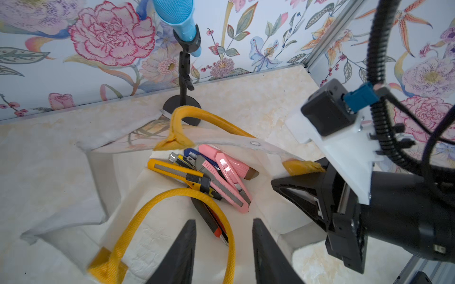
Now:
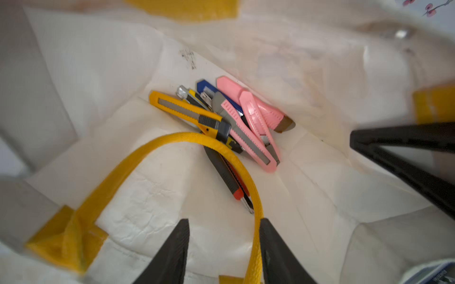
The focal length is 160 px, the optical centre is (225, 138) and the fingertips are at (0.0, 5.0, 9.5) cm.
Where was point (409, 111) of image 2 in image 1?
[285, 170]
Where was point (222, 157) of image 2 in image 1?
[205, 205]
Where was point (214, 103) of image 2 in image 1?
[197, 163]
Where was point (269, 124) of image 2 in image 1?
[240, 174]
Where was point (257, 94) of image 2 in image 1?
[227, 153]
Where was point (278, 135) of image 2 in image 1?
[248, 182]
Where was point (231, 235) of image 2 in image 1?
[212, 264]
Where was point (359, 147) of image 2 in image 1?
[275, 189]
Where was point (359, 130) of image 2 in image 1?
[274, 179]
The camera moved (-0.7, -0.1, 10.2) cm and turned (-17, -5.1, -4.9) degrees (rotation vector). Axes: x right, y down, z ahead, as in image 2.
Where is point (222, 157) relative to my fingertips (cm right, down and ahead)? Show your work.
Same point in image 1: (205, 205)
Lens distortion: small
Corrected for the turn = (205, 205) rotated by (17, 5.1, 4.9) degrees = (217, 153)
Shift in x = 217 - 222 = -5 px, too small to triangulate
Depth by eye ≈ 22.1 cm
Right of the camera ≈ -0.5 cm
Down from the camera ≈ 2.5 cm
Offset = (right, down, depth) - fingertips = (-0.5, 2.5, 22.1) - (0.0, 5.0, 9.5) = (-0.5, -2.5, 12.6) cm
Between the fingers? no
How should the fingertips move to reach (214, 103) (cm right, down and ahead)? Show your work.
Same point in image 1: (197, 163)
Lens distortion: small, but non-square pixels can throw off triangulation
Depth by eye ≈ 27.0 cm
Right of the camera ≈ -1.8 cm
Down from the camera ≈ -5.6 cm
Offset = (right, down, depth) - fingertips = (-1.8, -5.6, 27.0) - (0.0, 5.0, 9.5) = (-1.8, -10.6, 17.5) cm
Between the fingers? no
